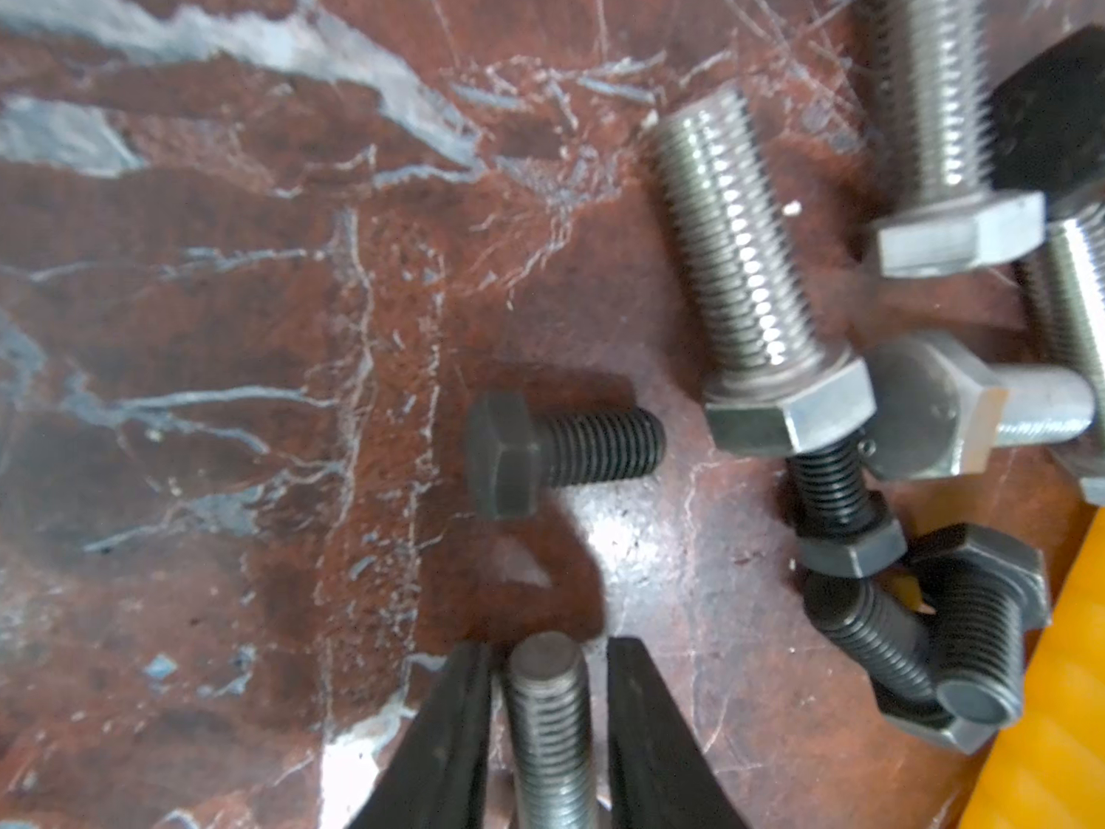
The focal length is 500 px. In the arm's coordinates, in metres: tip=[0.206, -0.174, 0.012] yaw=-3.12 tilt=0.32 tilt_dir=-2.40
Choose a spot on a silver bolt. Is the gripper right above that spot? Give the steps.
Silver bolt: pixel (546, 725)
Spot straight below the gripper: (548, 665)
Offset right in the image ≈ -0.002 m
Offset up in the image ≈ -0.006 m
Image right, in the arm's axes = (cos(yaw), sin(yaw)) = (cos(-3.12), sin(-3.12)) = (-1.000, -0.022)
Image up, in the arm's axes = (-sin(yaw), cos(yaw)) = (0.022, -1.000)
Move = offset right * image right + offset up * image up = -0.002 * (-1.000, -0.022) + (-0.006) * (0.022, -1.000) = (0.002, 0.006) m
New position = tip + move = (0.206, -0.174) + (0.002, 0.006) = (0.208, -0.168) m
Length of the move = sqrt(0.002^2 + 0.006^2) = 0.006 m
Lined up (within 0.02 m)? 0.006 < 0.02, so yes
